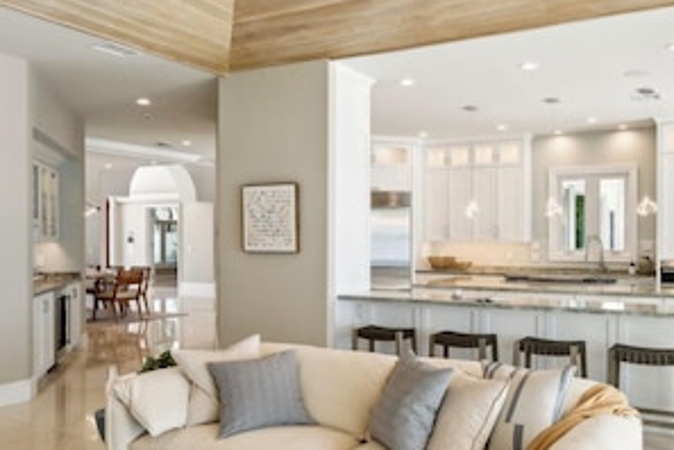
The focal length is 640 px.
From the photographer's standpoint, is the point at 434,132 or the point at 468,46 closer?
the point at 468,46

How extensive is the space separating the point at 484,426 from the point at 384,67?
365cm

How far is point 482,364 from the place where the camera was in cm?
297

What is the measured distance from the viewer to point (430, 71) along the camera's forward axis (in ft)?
18.4

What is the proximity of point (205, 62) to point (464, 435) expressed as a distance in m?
4.16

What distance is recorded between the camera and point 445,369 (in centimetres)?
283

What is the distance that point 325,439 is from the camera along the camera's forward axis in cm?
294

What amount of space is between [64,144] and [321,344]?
419 cm

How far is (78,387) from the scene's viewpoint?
6175 mm

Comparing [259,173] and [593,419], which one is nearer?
[593,419]

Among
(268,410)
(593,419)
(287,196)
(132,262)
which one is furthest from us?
(132,262)

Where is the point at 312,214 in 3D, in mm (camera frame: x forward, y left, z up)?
(5442, 184, 76)

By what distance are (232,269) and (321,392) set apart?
2.83 metres

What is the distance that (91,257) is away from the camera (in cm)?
1529

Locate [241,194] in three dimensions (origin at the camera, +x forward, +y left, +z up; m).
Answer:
(5.82, 0.81, 0.26)

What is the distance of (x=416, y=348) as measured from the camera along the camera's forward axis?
527cm

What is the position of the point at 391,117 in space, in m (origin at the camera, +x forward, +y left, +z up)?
(7.79, -0.69, 1.28)

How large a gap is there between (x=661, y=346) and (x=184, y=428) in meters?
3.23

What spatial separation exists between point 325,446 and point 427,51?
10.6 ft

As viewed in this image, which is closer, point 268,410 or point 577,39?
point 268,410

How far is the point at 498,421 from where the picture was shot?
2564 millimetres

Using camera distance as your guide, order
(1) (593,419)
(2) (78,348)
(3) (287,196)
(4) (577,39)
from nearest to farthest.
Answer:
(1) (593,419), (4) (577,39), (3) (287,196), (2) (78,348)

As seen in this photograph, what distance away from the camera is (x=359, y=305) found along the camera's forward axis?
555cm
